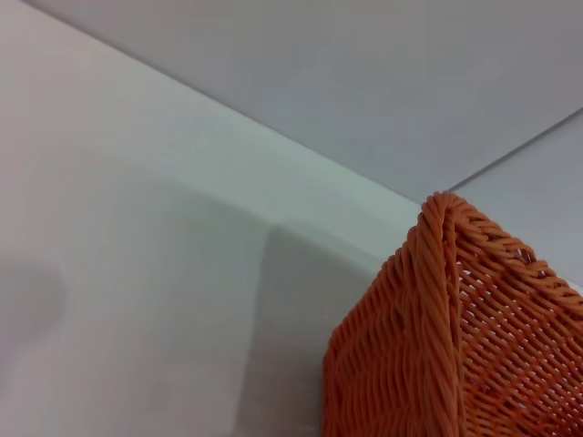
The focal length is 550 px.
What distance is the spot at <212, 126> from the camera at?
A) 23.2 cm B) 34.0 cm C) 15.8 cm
B) 34.0 cm

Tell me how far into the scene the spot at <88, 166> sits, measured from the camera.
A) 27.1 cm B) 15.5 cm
A) 27.1 cm

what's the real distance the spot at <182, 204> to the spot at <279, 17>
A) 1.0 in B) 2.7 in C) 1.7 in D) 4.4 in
D) 4.4 in

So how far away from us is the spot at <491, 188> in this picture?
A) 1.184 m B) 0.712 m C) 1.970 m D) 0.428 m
D) 0.428 m

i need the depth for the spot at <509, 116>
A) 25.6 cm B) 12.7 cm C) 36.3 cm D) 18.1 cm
C) 36.3 cm

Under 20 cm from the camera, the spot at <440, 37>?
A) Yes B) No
B) No

